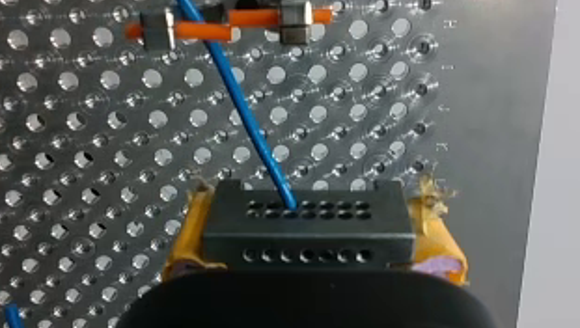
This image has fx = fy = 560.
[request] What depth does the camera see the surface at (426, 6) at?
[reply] ~26.3 centimeters
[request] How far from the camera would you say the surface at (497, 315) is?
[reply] ~32.0 centimeters
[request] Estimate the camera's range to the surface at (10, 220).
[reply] ~30.2 centimeters
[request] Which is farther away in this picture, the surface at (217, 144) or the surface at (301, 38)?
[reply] The surface at (217, 144)
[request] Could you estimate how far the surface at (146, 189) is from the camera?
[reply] ~29.5 centimeters
